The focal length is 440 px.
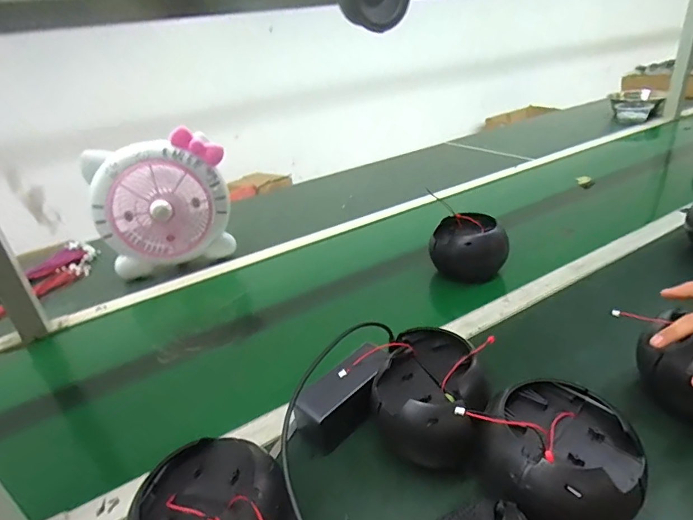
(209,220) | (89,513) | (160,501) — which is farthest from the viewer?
(209,220)

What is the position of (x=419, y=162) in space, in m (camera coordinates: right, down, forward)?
(0.259, -0.346, 1.552)

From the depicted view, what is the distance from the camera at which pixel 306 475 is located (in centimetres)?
45.1

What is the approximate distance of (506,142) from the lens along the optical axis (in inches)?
81.74

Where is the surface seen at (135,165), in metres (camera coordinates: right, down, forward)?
(-0.429, -0.193, 0.889)

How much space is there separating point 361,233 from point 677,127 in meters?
1.260

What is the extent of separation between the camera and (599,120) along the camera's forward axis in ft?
6.390

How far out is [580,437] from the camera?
37.5 centimetres

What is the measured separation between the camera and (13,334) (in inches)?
30.36

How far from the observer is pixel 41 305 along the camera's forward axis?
0.908 meters

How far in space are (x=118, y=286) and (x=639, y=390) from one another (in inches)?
36.97

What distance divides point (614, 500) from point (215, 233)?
0.813 meters

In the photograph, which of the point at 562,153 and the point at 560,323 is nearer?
the point at 560,323

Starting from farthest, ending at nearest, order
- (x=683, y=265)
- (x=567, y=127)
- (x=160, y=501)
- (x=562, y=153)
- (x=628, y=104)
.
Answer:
(x=567, y=127), (x=628, y=104), (x=562, y=153), (x=683, y=265), (x=160, y=501)

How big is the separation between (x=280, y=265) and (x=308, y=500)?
1.890ft

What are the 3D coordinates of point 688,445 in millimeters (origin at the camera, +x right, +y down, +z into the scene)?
(338, 183, 433)

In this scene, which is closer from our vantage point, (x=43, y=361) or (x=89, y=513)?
(x=89, y=513)

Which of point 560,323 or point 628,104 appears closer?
point 560,323

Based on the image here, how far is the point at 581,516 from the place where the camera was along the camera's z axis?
1.170ft

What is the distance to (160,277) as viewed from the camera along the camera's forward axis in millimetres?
936

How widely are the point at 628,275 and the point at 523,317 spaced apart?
0.700ft

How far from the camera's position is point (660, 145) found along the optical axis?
1532mm

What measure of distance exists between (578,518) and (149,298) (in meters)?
0.786
